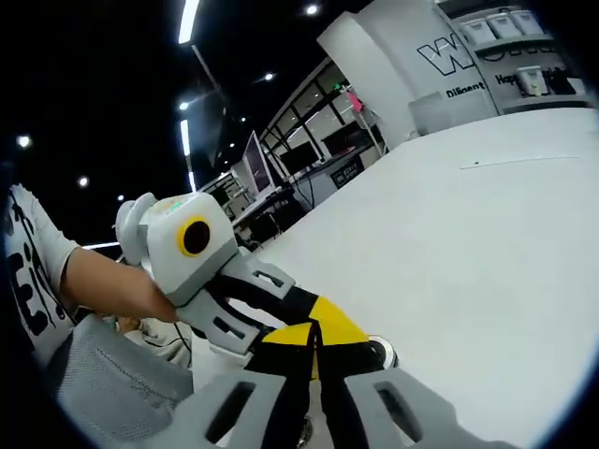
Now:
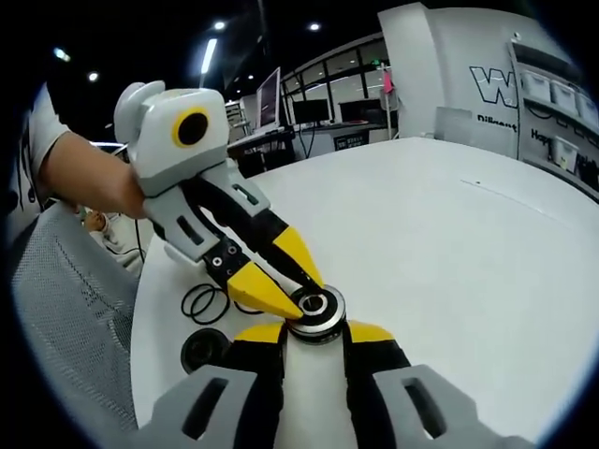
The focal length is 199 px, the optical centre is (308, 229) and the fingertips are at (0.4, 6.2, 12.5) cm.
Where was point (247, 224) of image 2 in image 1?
[279, 307]
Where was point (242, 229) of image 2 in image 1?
[276, 311]
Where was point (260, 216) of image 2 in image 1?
[289, 296]
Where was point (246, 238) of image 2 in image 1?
[282, 316]
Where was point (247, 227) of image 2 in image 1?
[280, 309]
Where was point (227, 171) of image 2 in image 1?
[244, 260]
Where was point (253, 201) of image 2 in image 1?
[278, 283]
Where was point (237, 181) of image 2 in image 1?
[256, 267]
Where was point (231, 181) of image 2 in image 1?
[251, 268]
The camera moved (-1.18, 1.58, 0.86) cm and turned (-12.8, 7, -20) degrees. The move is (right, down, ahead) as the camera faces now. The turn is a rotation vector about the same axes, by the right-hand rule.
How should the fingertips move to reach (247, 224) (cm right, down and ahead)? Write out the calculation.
Same point in image 1: (279, 307)
Lens distortion: too large to triangulate
Estimated depth ≈ 13.3 cm
Right of the camera = (x − centre x) × depth / focal length = (247 − 308) × 13.3 / 199 = -4.1 cm
Down from the camera = (y − centre y) × depth / focal length = (224 − 229) × 13.3 / 199 = -0.3 cm
Offset = (right, down, depth) − fingertips = (-4.1, -0.3, 13.3) − (0.4, 6.2, 12.5) = (-4.5, -6.5, 0.8) cm
Between the fingers? no
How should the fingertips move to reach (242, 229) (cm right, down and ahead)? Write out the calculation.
Same point in image 1: (276, 311)
Lens distortion: too large to triangulate
Estimated depth ≈ 13.7 cm
Right of the camera ≈ -4.7 cm
Down from the camera ≈ 0.0 cm
Offset = (right, down, depth) − fingertips = (-4.7, 0.0, 13.7) − (0.4, 6.2, 12.5) = (-5.1, -6.2, 1.2) cm
Between the fingers? no
